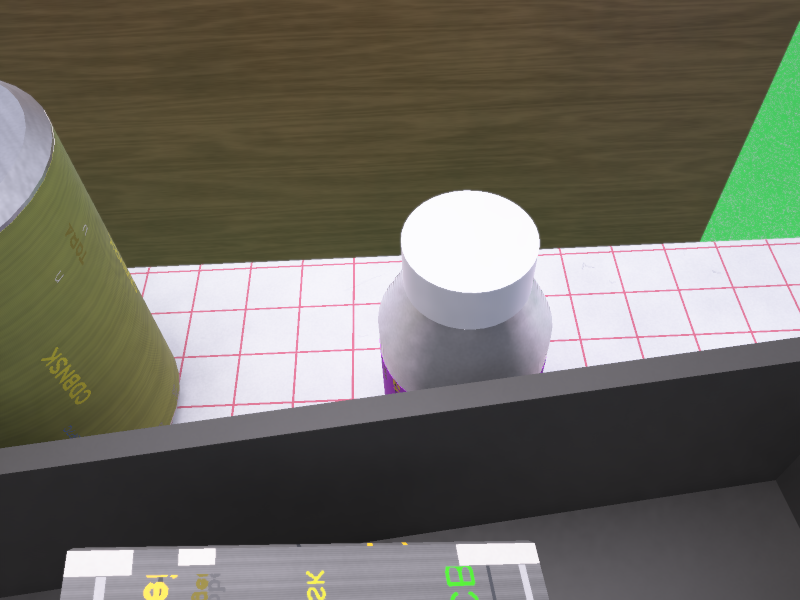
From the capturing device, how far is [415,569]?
0.428 feet

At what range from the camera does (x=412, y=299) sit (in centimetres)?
15.7

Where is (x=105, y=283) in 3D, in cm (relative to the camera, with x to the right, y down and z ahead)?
(-7.5, -0.4, 18.0)

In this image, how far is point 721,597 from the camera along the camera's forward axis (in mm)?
191

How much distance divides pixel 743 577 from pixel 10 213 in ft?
0.672

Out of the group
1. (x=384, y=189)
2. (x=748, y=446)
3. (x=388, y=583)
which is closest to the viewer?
(x=388, y=583)

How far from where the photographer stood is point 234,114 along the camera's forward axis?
640mm

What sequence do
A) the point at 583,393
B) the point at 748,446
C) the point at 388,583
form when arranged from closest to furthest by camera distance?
the point at 388,583 → the point at 583,393 → the point at 748,446

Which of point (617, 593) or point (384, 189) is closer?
point (617, 593)

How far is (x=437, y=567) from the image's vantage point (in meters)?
0.132

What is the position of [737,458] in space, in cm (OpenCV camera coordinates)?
(9.3, 4.3, 19.3)

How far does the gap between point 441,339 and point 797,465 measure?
0.118m

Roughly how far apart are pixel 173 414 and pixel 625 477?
14.1cm

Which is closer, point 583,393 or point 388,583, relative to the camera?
point 388,583

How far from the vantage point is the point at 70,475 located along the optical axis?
0.147 metres

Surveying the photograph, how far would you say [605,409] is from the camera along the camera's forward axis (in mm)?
158

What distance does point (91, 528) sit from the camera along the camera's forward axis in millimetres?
169

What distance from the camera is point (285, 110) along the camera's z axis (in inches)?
25.12

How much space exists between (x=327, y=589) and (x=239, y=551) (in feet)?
0.055

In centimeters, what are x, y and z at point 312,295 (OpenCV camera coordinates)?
(-3.3, -0.2, 26.4)

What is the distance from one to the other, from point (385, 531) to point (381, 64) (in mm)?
486

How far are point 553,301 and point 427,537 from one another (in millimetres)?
100

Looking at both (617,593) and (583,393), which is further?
(617,593)
